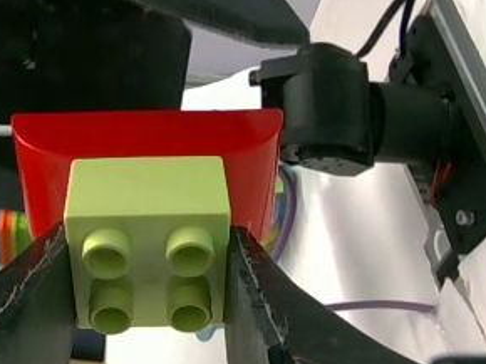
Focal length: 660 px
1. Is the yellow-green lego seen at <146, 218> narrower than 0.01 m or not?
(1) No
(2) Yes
1
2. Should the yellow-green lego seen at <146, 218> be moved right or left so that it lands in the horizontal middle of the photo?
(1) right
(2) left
1
